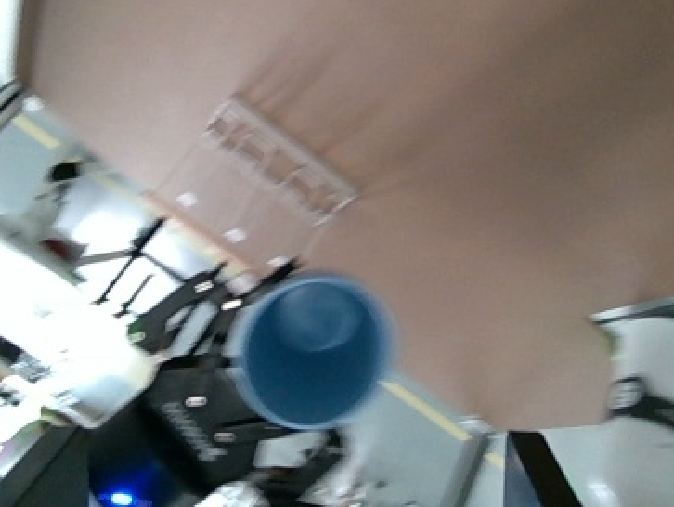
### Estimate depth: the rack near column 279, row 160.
approximately 108.7 cm

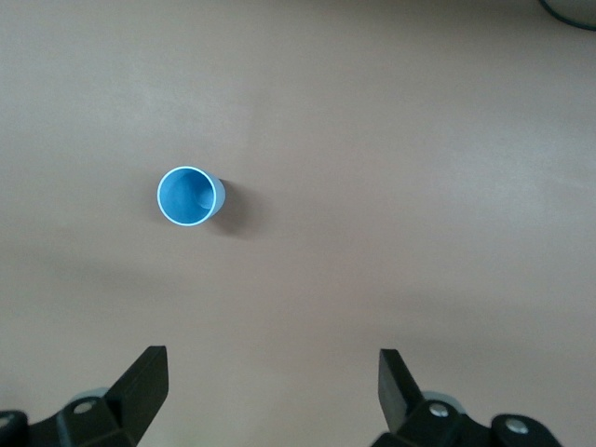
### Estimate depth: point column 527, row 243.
approximately 56.5 cm

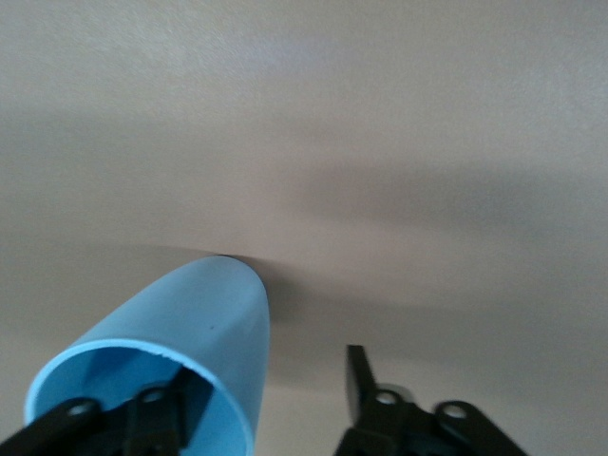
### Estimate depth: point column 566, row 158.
approximately 18.8 cm

